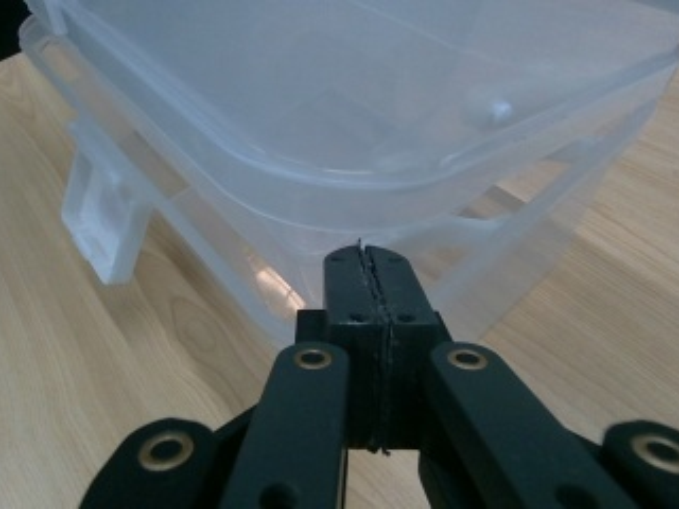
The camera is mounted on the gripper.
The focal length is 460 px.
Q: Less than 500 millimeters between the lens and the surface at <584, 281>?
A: yep
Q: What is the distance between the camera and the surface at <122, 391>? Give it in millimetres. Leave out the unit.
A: 237
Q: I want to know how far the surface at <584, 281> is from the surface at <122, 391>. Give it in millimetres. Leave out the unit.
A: 252
